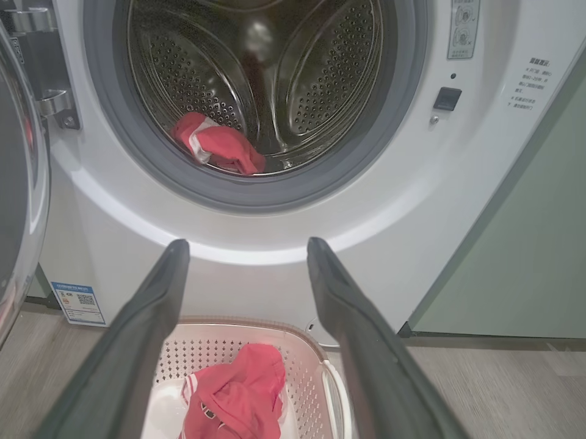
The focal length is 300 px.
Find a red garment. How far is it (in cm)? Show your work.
Location: (223, 142)
Endpoints: (175, 126), (264, 167)
Span in the image = √((264 − 175)² + (167 − 126)²) = 98 px
Actual span ≈ 14.3 cm
Depth = focal length × actual span / span in the image = 300 × 14.3 / 98 = 43.8 cm
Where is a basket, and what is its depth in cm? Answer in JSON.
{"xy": [204, 343], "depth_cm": 48.5}
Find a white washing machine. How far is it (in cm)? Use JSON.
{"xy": [383, 180], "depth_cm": 37.2}
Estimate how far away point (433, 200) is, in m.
0.37
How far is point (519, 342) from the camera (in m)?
0.68
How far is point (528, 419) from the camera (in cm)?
53.4
